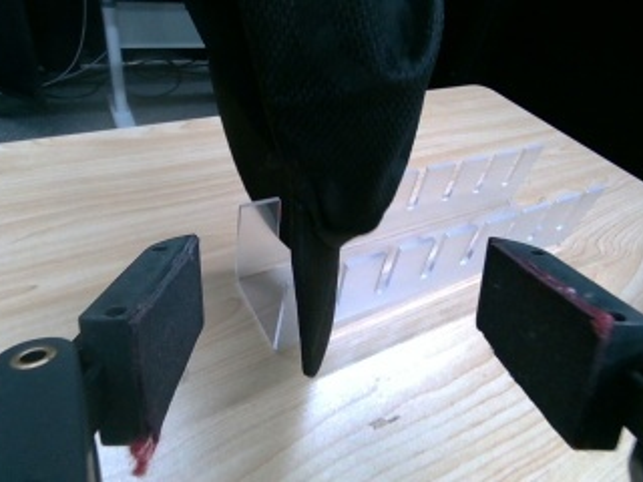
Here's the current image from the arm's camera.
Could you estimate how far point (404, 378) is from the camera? 27.6 cm
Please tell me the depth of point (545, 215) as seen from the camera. 34.7 cm
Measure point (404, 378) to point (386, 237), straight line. 13.1 cm
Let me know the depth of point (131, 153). 38.7 cm
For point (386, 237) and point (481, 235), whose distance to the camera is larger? point (386, 237)
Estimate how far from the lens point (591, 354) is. 7.0 cm
